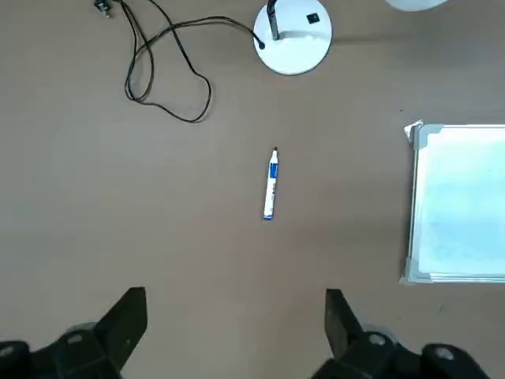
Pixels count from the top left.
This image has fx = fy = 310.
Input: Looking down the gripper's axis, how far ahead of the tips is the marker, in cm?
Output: 42.8cm
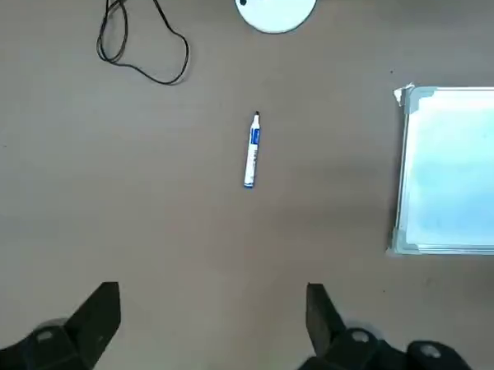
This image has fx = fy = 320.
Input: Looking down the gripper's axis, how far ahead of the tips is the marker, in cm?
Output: 42.5cm
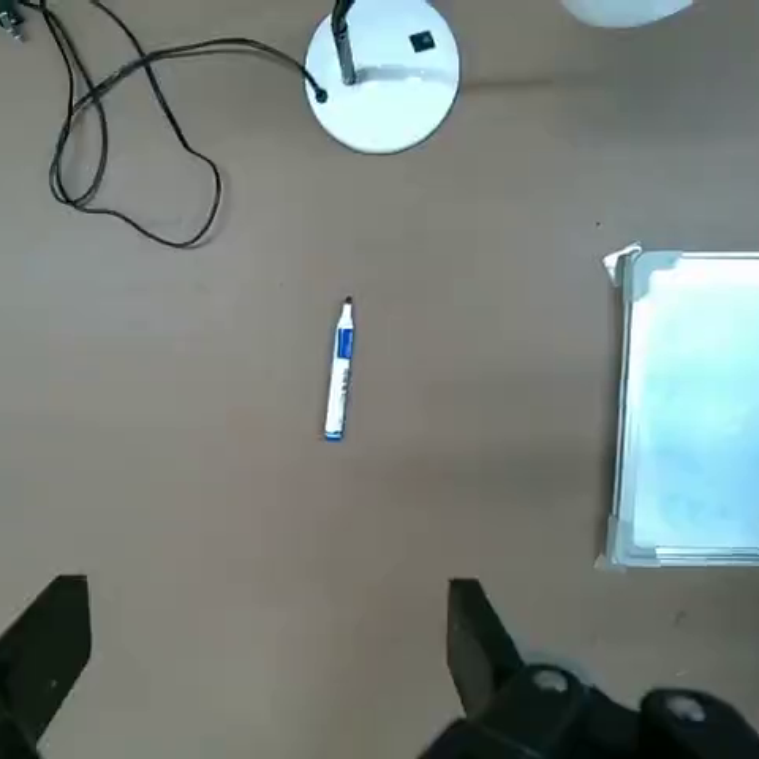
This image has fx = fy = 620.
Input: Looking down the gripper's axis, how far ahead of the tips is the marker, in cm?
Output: 43.5cm
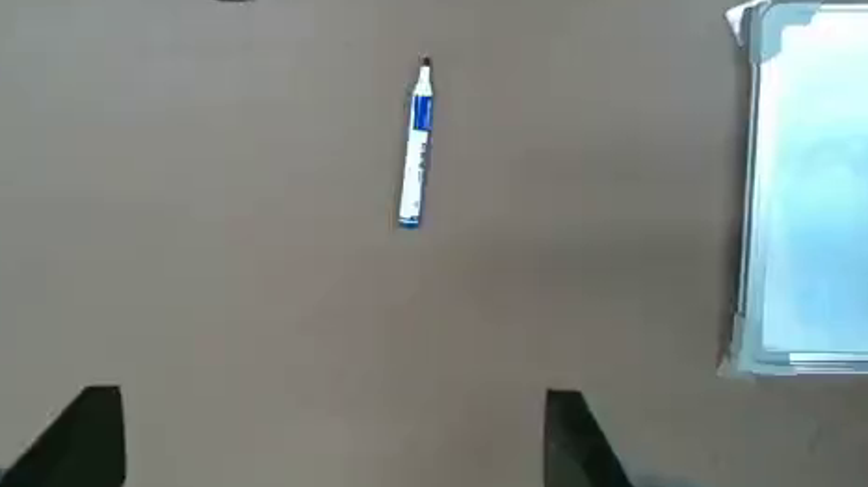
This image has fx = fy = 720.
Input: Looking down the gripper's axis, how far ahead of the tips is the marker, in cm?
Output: 43.2cm
